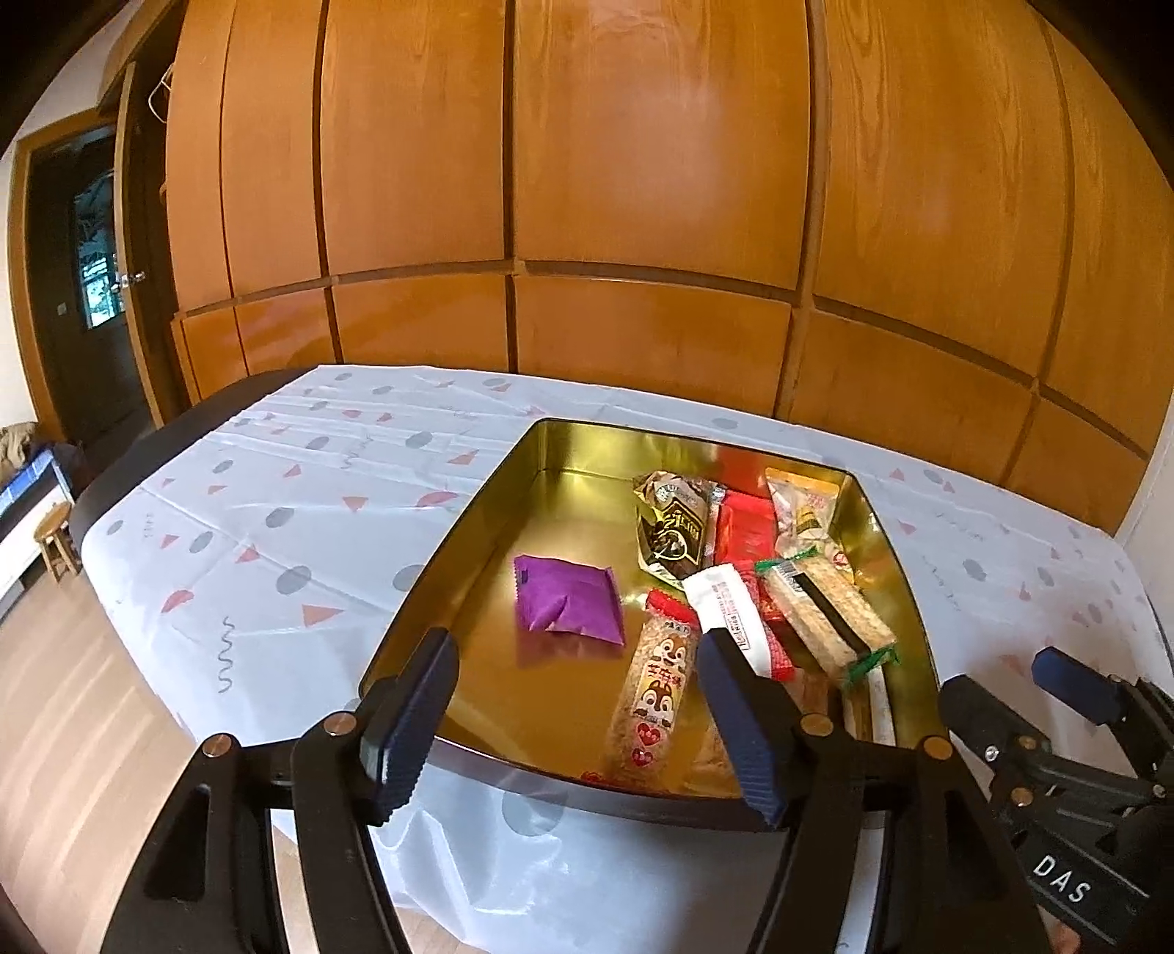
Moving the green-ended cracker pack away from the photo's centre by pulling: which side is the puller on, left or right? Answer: right
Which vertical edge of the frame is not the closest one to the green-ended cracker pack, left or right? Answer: left
